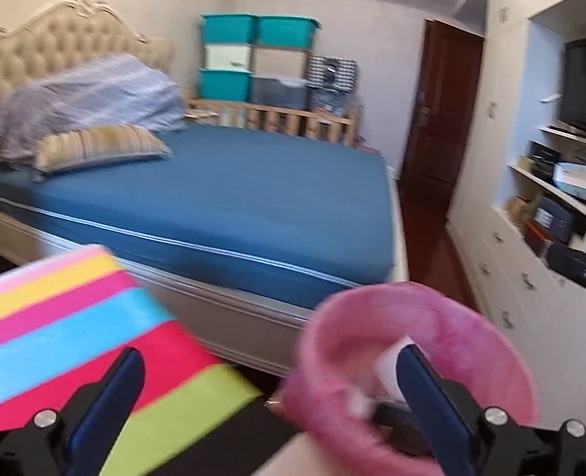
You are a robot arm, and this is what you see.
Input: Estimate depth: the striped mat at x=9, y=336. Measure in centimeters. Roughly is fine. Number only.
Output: 20
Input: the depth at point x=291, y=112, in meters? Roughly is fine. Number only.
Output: 2.96
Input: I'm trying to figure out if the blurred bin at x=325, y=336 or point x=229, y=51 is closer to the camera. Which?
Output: blurred bin at x=325, y=336
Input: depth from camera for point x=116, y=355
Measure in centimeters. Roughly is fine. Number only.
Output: 22
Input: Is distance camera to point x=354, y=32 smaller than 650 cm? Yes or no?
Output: Yes.
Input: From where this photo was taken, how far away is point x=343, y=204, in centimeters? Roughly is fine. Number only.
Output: 102
